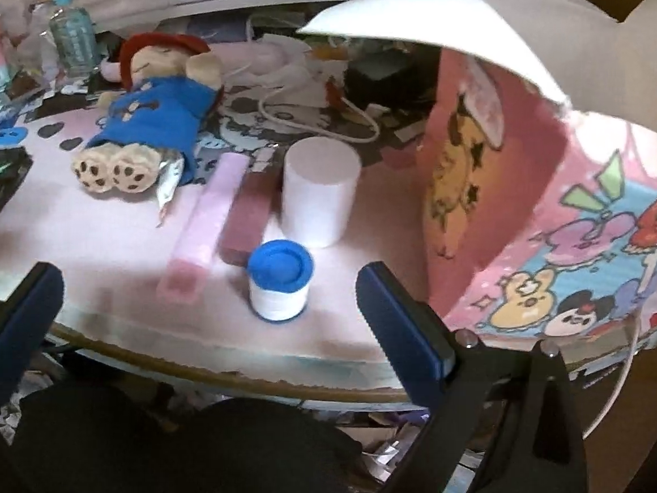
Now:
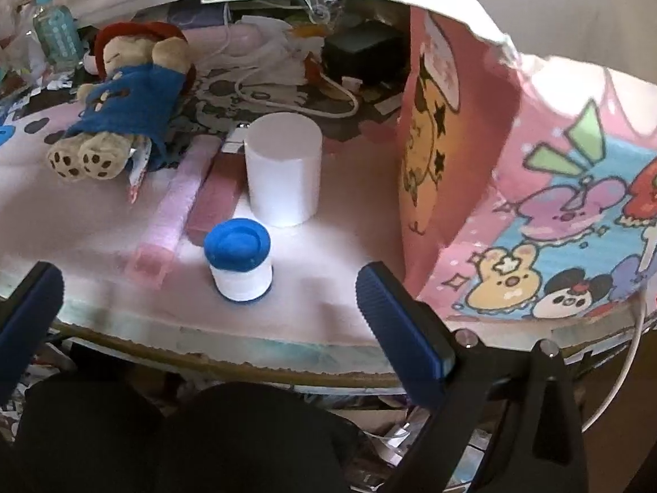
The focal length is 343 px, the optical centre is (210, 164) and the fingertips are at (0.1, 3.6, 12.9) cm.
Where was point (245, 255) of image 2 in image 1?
[288, 276]
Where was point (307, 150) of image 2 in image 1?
[346, 176]
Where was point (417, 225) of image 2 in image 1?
[445, 249]
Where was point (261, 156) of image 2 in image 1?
[302, 178]
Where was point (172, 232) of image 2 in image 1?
[205, 250]
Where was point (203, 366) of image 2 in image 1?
[234, 384]
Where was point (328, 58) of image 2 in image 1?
[351, 83]
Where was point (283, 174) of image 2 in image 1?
[320, 197]
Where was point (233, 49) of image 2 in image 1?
[255, 67]
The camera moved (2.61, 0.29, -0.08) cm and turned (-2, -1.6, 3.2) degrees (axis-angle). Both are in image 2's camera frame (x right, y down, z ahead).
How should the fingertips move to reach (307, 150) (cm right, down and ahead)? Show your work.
In image 1: (346, 176)
Lens distortion: too large to triangulate
Depth ≈ 15.9 cm
Right of the camera = (x - centre x) × depth / focal length = (307 - 210) × 15.9 / 343 = 4.5 cm
Down from the camera = (y - centre y) × depth / focal length = (150 - 164) × 15.9 / 343 = -0.6 cm
From the fingertips = (right, down, depth) - fingertips = (4.5, -0.6, 15.9) - (0.1, 3.6, 12.9) = (4.4, -4.2, 3.0) cm
Between the fingers? no
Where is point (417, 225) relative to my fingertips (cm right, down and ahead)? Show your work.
In image 1: (445, 249)
Lens distortion: too large to triangulate
Depth ≈ 13.7 cm
Right of the camera ≈ 9.6 cm
Down from the camera ≈ 2.8 cm
From the fingertips = (right, down, depth) - fingertips = (9.6, 2.8, 13.7) - (0.1, 3.6, 12.9) = (9.5, -0.8, 0.8) cm
Between the fingers? no
